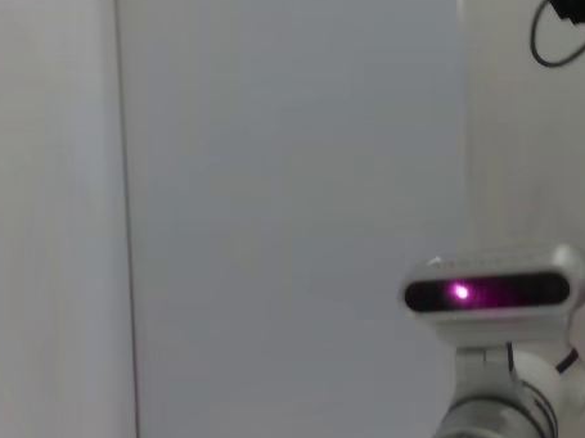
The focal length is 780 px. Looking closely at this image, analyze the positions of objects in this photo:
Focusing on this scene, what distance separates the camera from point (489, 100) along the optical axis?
64.64 inches

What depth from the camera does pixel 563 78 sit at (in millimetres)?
1622

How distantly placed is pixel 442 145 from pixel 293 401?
12.42 inches

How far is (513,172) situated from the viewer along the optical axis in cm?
163.3

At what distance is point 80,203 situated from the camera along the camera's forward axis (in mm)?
794

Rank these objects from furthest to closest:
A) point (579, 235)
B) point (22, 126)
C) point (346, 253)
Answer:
point (579, 235) > point (346, 253) > point (22, 126)

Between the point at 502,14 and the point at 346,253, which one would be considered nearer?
the point at 346,253

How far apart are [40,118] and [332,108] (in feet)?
0.968

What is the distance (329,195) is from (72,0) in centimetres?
33.1

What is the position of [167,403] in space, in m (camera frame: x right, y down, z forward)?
(-0.140, 0.208, 0.880)

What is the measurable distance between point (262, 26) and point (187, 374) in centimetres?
39.3

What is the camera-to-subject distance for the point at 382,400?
2.703 feet

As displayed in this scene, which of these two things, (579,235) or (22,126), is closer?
(22,126)

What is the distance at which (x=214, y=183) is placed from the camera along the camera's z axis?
865mm

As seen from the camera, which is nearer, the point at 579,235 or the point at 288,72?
the point at 288,72

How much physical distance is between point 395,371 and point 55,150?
0.409 metres

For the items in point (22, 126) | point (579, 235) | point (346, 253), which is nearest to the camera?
point (22, 126)

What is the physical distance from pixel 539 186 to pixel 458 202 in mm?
893

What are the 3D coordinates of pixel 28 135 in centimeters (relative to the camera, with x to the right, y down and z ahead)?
(-23.9, -7.6, 71.1)

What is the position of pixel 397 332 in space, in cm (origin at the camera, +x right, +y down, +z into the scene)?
(11.0, 11.8, 81.8)

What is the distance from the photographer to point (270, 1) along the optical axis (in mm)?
844

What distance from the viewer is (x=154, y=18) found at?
0.875 m

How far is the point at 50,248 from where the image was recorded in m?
0.735
